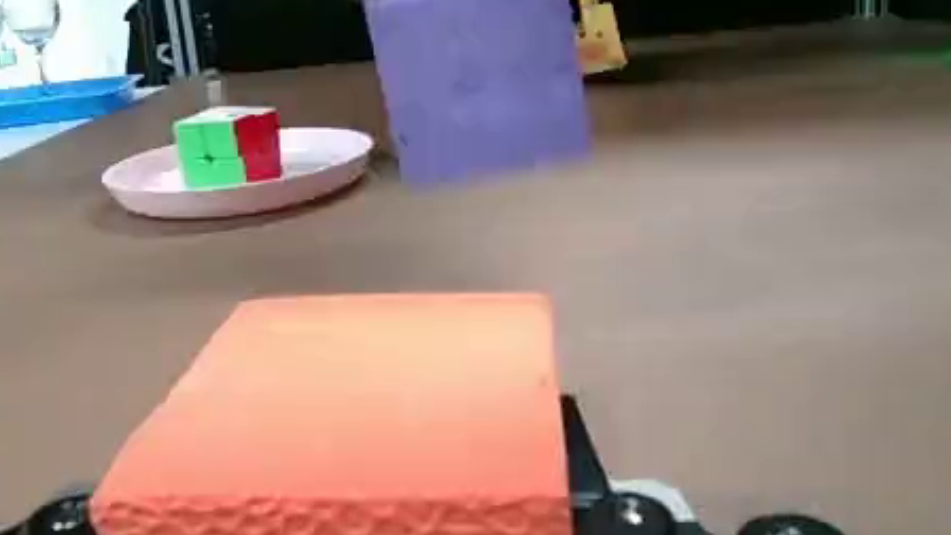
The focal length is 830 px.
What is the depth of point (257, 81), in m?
1.208
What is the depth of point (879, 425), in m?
0.228
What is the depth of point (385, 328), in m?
0.135
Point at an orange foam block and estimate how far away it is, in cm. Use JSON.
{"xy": [344, 482], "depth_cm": 9.5}
